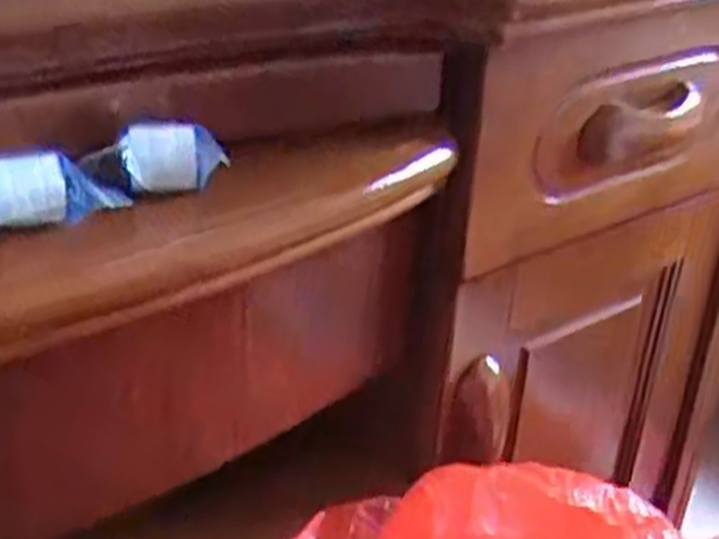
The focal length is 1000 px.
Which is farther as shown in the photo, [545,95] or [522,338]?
[522,338]

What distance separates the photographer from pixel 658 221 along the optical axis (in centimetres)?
72.3

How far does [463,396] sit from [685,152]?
233 mm

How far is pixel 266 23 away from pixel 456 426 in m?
0.319

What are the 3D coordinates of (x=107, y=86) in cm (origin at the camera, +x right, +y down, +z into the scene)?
(-11.3, -8.2, 45.0)

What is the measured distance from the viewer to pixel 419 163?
54.9cm

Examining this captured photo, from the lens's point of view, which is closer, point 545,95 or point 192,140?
point 192,140

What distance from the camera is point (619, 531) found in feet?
1.500

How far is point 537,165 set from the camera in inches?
24.30

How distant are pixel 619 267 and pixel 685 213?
6.8 cm

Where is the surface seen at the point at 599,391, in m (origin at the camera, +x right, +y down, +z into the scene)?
(0.230, 0.117, 0.956)

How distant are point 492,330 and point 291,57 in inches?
10.06

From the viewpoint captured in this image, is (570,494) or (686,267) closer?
(570,494)

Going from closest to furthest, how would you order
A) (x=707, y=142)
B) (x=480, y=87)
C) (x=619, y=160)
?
(x=480, y=87), (x=619, y=160), (x=707, y=142)

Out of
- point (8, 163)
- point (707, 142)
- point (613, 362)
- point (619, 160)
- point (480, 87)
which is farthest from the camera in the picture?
point (613, 362)

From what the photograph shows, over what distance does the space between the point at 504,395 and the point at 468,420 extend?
30mm

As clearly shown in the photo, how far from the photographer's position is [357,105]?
0.552 m

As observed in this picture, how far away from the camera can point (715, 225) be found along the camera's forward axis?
788mm

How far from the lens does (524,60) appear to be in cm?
54.6

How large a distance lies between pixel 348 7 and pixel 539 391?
55.3 centimetres

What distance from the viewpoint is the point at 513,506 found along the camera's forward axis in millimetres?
469

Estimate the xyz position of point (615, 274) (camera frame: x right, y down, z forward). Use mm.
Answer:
(185, 3, 724)

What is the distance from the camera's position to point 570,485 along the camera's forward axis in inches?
18.48
